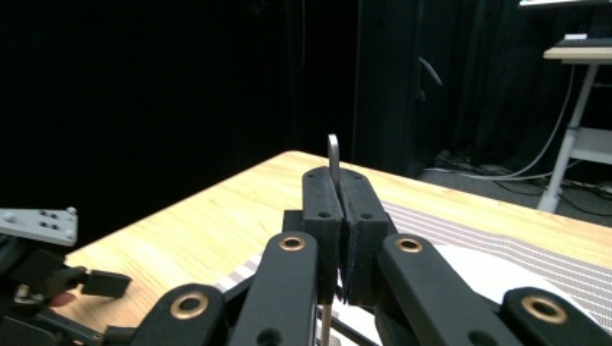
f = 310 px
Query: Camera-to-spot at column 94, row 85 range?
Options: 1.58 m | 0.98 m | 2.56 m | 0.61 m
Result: 0.98 m
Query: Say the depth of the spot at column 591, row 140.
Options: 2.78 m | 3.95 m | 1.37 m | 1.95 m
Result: 1.37 m
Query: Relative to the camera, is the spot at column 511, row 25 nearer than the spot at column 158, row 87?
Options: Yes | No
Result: No
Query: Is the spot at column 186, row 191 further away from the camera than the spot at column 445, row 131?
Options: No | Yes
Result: No
